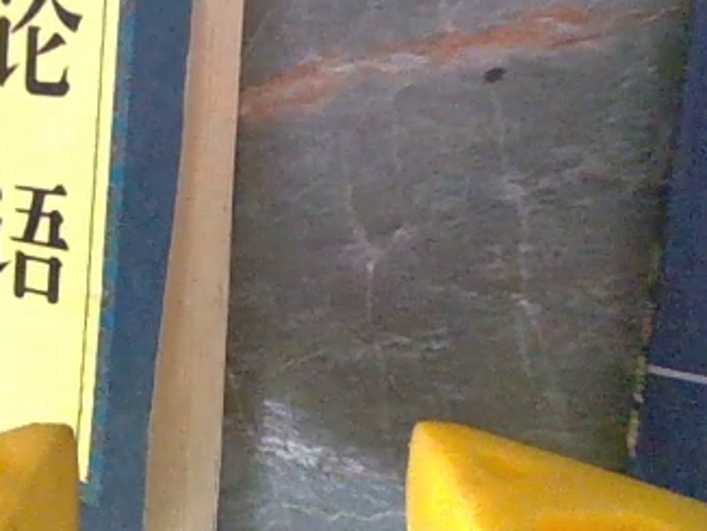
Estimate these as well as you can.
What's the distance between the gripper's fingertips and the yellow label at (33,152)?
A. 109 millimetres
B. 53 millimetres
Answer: B. 53 millimetres
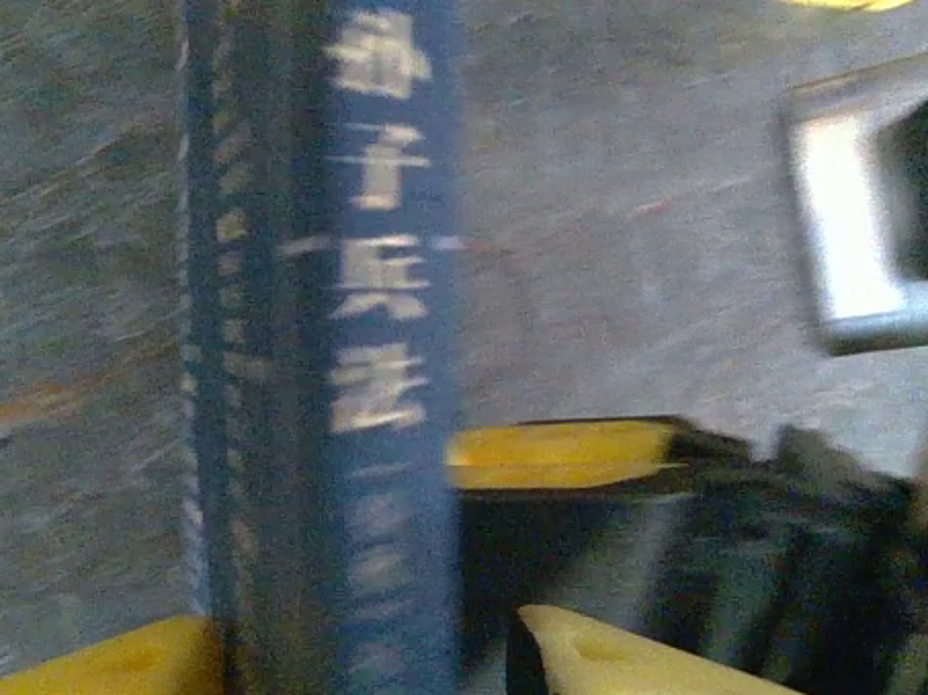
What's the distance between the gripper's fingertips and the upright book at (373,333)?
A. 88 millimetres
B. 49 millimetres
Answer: B. 49 millimetres
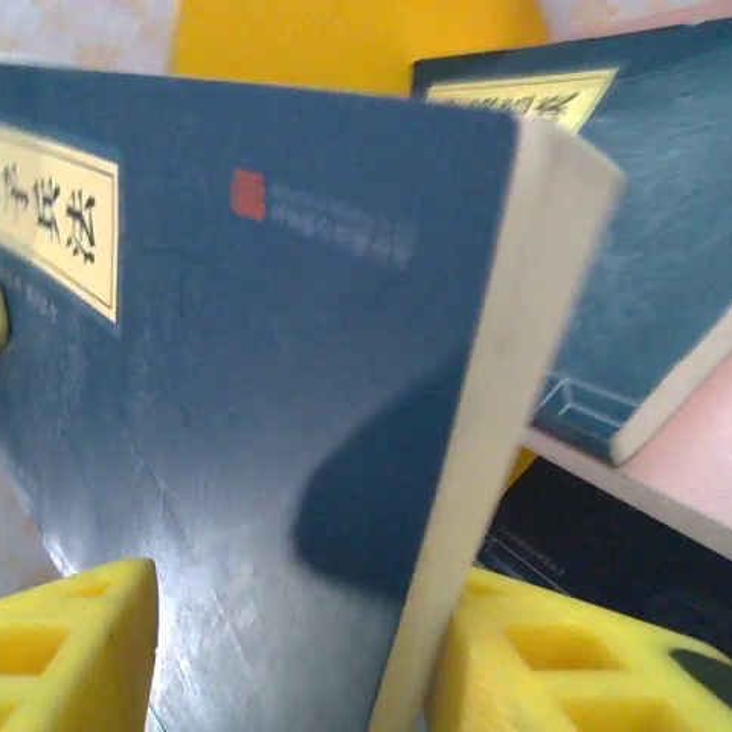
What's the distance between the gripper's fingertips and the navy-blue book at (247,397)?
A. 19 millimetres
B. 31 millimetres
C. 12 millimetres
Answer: B. 31 millimetres
